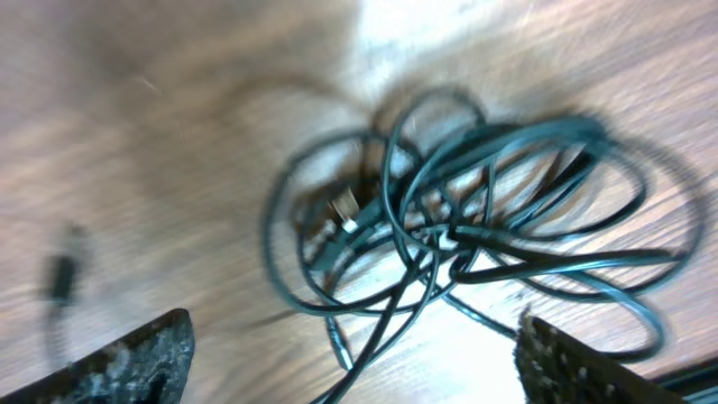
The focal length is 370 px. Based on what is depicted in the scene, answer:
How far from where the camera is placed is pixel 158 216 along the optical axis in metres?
0.164

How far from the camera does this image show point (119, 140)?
144 mm

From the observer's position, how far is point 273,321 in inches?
8.26

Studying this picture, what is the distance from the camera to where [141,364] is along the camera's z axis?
73mm

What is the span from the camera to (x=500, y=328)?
0.237 m

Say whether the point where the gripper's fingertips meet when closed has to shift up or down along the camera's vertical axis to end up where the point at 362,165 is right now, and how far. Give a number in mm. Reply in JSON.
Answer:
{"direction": "up", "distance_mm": 50}

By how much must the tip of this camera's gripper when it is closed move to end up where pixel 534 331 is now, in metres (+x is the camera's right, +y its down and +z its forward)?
(0.043, -0.003, -0.008)

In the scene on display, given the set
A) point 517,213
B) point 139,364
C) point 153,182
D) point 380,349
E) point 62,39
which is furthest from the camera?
point 380,349

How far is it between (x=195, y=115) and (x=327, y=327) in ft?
0.456

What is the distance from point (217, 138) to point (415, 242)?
0.313 ft

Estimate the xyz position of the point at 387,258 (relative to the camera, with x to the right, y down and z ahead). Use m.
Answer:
(0.015, 0.030, 0.195)

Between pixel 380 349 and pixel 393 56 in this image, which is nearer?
pixel 393 56

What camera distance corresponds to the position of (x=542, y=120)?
0.163 m

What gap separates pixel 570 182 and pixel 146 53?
0.620 feet

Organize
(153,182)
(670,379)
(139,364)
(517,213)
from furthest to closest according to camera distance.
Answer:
(670,379), (517,213), (153,182), (139,364)

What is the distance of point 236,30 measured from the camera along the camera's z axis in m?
0.129

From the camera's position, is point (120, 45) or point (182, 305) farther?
point (182, 305)

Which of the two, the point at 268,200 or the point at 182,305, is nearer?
the point at 268,200

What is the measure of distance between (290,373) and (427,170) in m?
0.173

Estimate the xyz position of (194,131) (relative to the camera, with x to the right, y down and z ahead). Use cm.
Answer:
(-6.7, -2.8, 14.6)

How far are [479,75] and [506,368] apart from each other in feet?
0.721

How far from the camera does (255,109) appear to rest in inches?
5.69

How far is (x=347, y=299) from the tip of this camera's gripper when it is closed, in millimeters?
115

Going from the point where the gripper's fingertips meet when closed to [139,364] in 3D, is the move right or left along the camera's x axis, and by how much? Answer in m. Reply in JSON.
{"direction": "left", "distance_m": 0.043}

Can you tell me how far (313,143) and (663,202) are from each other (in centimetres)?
19.4

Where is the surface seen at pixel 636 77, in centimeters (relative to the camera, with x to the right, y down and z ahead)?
(12.1, -5.5, 15.8)

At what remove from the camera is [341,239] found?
0.170m
